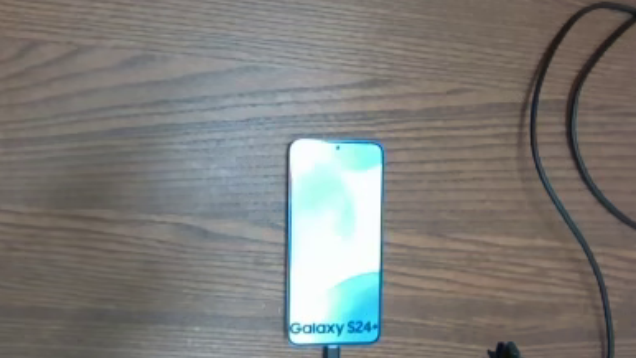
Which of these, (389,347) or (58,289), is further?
(389,347)

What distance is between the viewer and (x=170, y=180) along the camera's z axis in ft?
1.287

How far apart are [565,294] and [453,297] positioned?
104 millimetres

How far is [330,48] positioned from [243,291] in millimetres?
201

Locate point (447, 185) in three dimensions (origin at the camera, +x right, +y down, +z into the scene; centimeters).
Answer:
(10.3, 0.6, 45.8)

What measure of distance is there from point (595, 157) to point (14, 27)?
484 millimetres

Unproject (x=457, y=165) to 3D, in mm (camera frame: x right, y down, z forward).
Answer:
(112, -11, 460)

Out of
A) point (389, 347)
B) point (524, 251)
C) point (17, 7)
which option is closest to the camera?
point (17, 7)

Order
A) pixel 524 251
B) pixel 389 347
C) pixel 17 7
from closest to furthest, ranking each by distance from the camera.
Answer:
pixel 17 7 < pixel 389 347 < pixel 524 251

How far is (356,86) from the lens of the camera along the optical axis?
17.18 inches

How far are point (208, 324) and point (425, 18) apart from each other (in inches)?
11.77

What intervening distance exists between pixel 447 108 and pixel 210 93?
0.194 meters

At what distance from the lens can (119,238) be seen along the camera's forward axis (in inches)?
14.98

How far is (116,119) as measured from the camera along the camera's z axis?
381 mm

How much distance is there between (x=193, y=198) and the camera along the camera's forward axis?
0.397 metres

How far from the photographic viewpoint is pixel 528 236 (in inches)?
18.84

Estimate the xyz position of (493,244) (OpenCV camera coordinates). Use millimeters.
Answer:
(143, 55, 469)

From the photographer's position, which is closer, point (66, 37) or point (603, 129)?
point (66, 37)

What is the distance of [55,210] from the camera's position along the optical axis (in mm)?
367

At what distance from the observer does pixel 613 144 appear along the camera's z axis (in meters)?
0.504

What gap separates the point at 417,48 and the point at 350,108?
7.6cm

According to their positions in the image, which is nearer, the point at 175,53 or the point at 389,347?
the point at 175,53

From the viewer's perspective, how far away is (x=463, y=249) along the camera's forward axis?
0.461m
